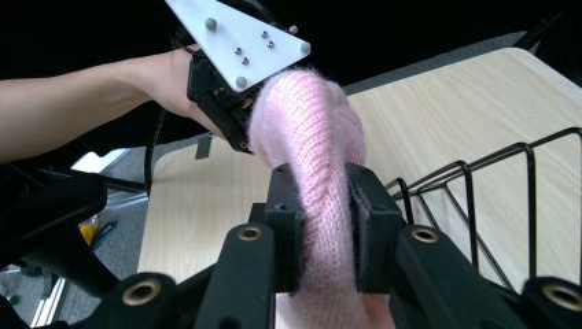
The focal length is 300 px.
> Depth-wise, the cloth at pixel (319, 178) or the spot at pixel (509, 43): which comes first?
the cloth at pixel (319, 178)
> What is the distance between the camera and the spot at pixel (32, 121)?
12.0 inches
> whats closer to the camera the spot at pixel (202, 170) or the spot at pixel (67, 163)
the spot at pixel (202, 170)
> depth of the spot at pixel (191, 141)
56.3 inches
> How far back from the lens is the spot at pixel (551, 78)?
15.9 inches
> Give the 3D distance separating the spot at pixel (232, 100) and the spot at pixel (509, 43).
64.3 inches
